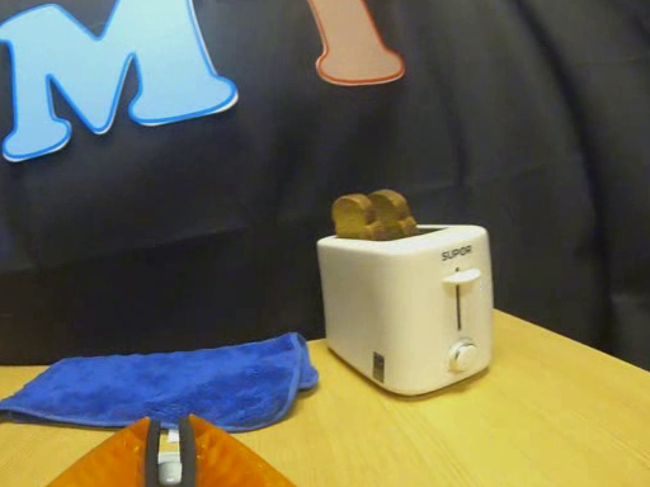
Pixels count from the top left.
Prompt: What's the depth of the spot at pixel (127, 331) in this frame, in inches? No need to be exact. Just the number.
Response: 20

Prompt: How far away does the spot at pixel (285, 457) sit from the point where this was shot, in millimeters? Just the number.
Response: 271

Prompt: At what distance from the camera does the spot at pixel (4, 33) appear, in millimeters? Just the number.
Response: 396

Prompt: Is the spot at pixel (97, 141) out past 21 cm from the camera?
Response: Yep

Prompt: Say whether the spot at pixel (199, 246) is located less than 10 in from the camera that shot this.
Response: Nope

